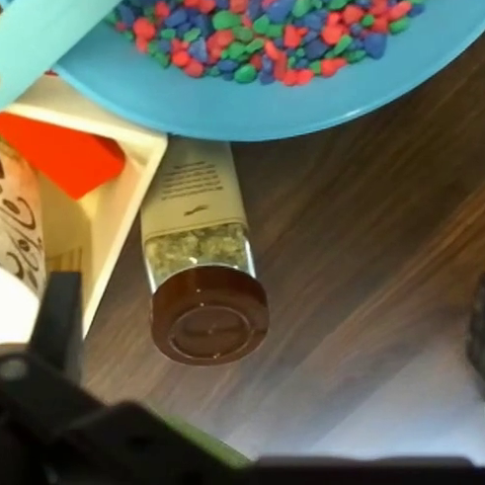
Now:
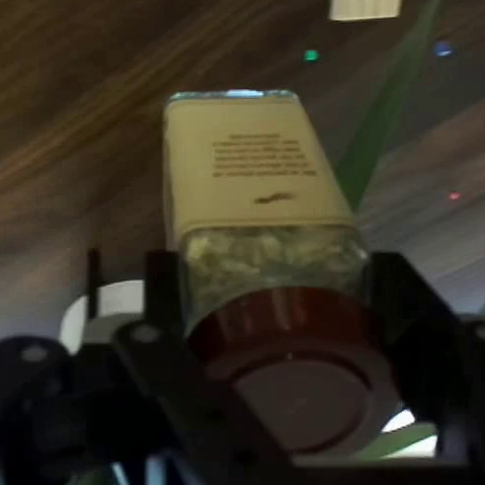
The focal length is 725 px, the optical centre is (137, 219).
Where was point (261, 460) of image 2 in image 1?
on the gripper
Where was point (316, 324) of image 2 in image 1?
moved
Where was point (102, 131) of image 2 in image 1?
out of view
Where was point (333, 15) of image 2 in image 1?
out of view
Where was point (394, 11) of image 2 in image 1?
out of view
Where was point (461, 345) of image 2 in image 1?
on the gripper
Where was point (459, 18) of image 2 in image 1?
out of view
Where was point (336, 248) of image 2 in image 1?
moved
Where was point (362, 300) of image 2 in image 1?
on the gripper
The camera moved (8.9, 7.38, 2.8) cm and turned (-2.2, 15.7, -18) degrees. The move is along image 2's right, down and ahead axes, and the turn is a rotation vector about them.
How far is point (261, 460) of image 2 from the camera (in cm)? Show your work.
Match in image 1: it moves with the camera, so can't triangulate
Depth by eye ≈ 8.7 cm
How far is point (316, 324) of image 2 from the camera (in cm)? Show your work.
Match in image 1: it moved, so can't triangulate
Depth by eye ≈ 13.8 cm
